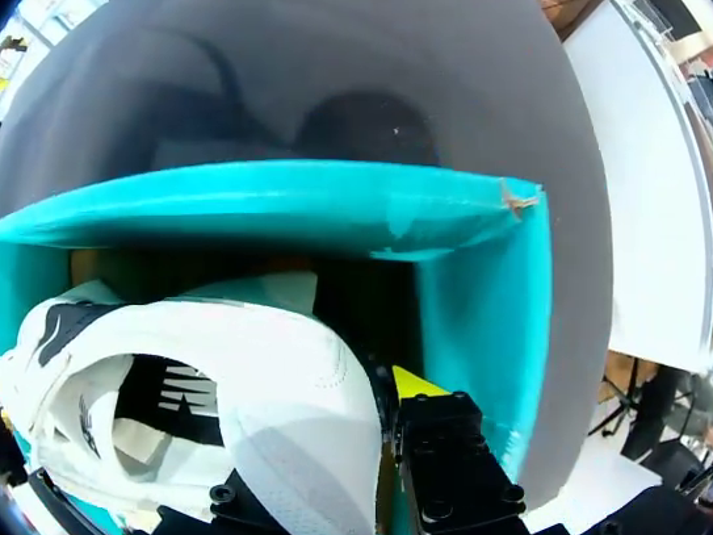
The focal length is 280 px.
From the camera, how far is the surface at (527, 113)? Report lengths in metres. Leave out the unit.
0.203
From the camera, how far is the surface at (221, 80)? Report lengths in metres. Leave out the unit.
0.196
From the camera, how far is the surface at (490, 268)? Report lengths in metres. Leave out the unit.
0.078
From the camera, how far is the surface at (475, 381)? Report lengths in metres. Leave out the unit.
0.084
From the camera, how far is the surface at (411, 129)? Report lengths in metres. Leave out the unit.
0.199
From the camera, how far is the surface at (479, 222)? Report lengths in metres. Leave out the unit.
0.068
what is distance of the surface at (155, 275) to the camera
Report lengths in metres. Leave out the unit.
0.186
